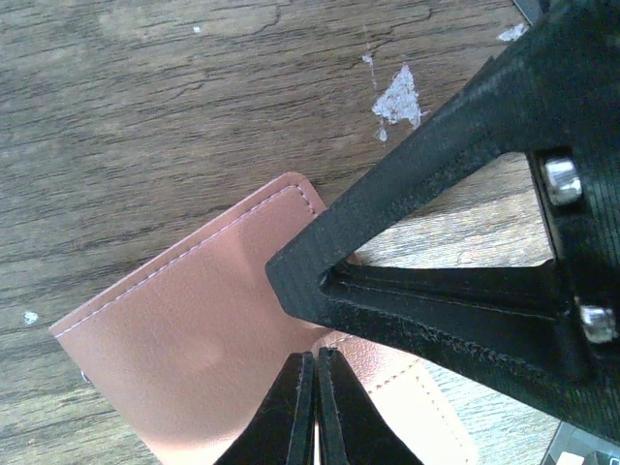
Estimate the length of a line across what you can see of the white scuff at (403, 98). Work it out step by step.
True size ≈ 1.2 cm
Endpoints: (388, 87), (420, 111)
Size in pixels = √((420 - 388)² + (111 - 87)²) = 40 px
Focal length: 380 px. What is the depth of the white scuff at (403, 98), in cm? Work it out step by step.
Depth = focal length · true size / size in pixels = 380 · 1.2 / 40 = 11.4 cm
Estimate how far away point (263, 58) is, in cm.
10.5
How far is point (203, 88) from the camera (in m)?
0.10
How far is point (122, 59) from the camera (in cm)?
10.0
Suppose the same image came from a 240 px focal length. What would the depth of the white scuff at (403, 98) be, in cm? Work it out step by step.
Depth = focal length · true size / size in pixels = 240 · 1.2 / 40 = 7.2 cm
